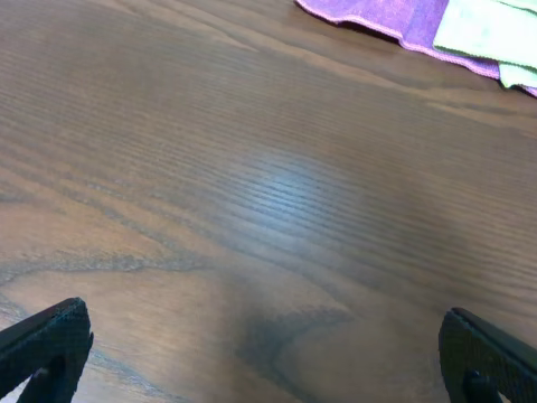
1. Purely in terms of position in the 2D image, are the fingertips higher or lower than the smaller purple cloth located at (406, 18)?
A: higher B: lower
B
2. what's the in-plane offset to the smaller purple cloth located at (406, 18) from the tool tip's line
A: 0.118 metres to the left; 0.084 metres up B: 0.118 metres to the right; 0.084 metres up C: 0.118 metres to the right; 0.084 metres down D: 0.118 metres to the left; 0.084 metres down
B
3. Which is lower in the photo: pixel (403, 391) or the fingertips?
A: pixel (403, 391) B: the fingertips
A
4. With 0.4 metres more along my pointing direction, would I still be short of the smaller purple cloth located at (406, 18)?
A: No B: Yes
A
